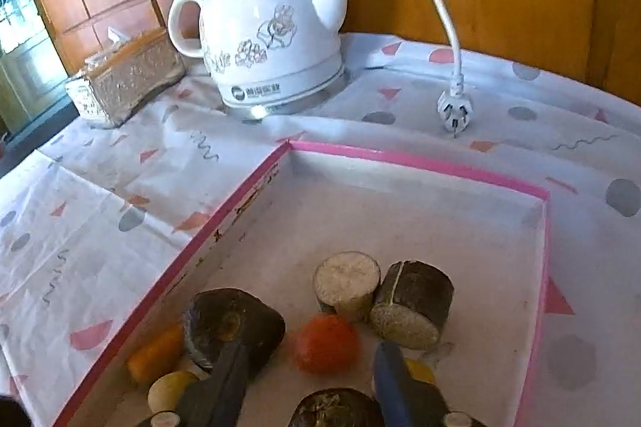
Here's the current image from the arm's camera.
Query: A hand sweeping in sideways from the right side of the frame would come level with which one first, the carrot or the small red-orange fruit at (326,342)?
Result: the small red-orange fruit
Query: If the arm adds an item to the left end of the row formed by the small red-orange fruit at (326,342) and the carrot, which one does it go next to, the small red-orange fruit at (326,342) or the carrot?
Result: the carrot
